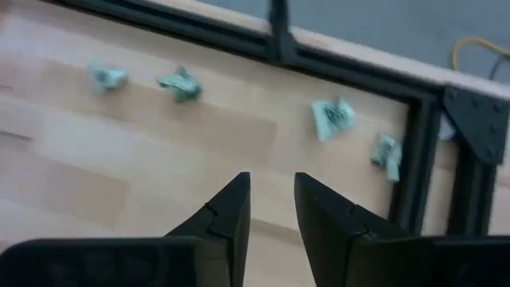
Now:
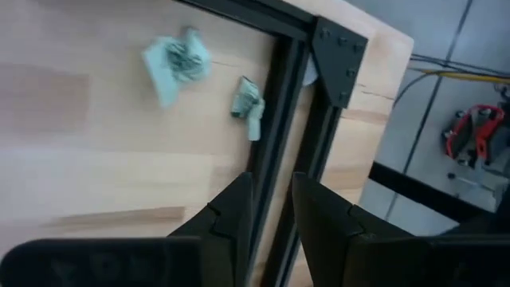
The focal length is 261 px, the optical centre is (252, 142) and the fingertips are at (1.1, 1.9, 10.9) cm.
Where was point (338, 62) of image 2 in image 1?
[477, 119]
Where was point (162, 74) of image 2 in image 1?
[321, 119]
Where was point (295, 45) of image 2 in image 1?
[426, 104]
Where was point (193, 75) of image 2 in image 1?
[341, 125]
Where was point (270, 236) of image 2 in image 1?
out of view
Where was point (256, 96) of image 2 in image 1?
[393, 144]
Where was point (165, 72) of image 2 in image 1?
[323, 118]
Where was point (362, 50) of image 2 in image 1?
[506, 110]
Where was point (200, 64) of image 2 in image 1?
[346, 119]
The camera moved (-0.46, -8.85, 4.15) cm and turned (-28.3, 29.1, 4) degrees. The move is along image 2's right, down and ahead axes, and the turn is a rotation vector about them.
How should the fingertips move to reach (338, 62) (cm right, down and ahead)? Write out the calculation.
Same point in image 1: (477, 119)
Lens distortion: small
Without the rotation = (477, 119) rotated by (28.3, -29.1, -4) degrees = (317, -17)
Disparity in y = -17 − 62 = -79 px
Pixels from centre = -17 − 142 = -159 px
Depth = (focal length × move down − pixels from centre × move ahead) / disparity = (261 × (-8.85) − (-159) × 4.15) / (-79) = (-2309.85 − (-659.85)) / (-79) = -1650 / (-79) = 20.9 cm
Right of the camera = (x − centre x) × depth / focal length = (338 − 252) × 20.9 / 261 = 6.9 cm
Down from the camera = (y − centre y) × depth / focal length = (62 − 142) × 20.9 / 261 = -6.4 cm
From the fingertips = (right, down, depth) − fingertips = (6.9, -6.4, 20.9) − (1.1, 1.9, 10.9) = (5.8, -8.3, 10.0) cm
Between the fingers? no
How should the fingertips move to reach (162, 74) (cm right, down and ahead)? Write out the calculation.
Same point in image 1: (321, 119)
Lens distortion: small
Without the rotation = (321, 119) rotated by (28.3, -29.1, -4) degrees = (175, -33)
Disparity in y = -33 − 74 = -107 px
Pixels from centre = -33 − 142 = -175 px
Depth = (focal length × move down − pixels from centre × move ahead) / disparity = (261 × (-8.85) − (-175) × 4.15) / (-107) = (-2309.85 − (-726.25)) / (-107) = -1583.6 / (-107) = 14.8 cm
Right of the camera = (x − centre x) × depth / focal length = (162 − 252) × 14.8 / 261 = -5.1 cm
Down from the camera = (y − centre y) × depth / focal length = (74 − 142) × 14.8 / 261 = -3.9 cm
From the fingertips = (right, down, depth) − fingertips = (-5.1, -3.9, 14.8) − (1.1, 1.9, 10.9) = (-6.2, -5.8, 3.9) cm
Between the fingers? no
